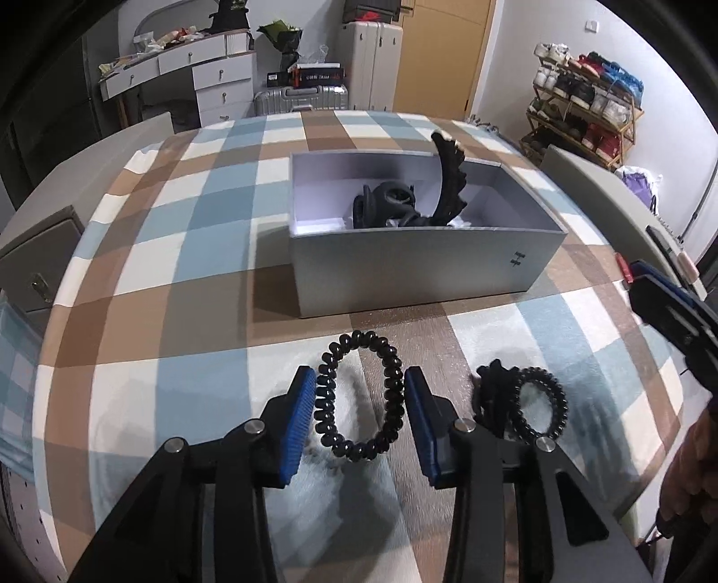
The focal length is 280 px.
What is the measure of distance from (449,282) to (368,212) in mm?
69

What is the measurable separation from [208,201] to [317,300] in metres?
0.185

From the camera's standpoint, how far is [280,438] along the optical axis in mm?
72

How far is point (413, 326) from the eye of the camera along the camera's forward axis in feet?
0.560

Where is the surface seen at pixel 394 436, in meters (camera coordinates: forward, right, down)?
(0.110, 0.015, 0.056)

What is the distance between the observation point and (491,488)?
1.98 inches

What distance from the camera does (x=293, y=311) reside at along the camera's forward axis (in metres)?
0.169

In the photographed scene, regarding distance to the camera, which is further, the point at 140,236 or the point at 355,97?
the point at 355,97

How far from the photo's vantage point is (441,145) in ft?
0.589

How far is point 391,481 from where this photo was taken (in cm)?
11.6

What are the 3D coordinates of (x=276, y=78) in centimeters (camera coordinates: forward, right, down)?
(101.0, -42.9, -117.6)

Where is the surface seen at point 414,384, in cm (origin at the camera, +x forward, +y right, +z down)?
(10.2, 2.1, 3.0)

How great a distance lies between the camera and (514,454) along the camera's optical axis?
0.212ft

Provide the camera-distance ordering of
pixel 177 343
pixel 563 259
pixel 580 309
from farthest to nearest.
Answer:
pixel 563 259 → pixel 580 309 → pixel 177 343

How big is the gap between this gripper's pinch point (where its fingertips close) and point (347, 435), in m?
0.031

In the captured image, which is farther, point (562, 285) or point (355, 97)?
point (355, 97)

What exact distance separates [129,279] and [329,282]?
18.0 cm

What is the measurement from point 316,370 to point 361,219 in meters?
0.108

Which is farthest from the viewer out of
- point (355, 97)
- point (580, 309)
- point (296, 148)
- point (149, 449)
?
point (355, 97)

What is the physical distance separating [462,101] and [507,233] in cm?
252.4

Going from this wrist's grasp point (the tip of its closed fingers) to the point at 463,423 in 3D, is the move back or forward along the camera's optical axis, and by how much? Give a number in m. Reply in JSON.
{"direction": "back", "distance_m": 0.054}

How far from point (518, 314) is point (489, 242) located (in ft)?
0.245

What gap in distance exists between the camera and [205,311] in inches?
6.40

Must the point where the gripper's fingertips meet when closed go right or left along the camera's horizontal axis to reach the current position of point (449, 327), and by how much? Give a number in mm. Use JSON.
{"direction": "right", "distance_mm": 58}

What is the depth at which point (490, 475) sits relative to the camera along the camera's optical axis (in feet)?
0.178

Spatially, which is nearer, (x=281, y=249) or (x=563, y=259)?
(x=281, y=249)

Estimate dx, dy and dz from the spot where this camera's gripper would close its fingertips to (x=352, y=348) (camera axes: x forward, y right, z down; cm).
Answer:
(0.5, -0.3, -1.4)
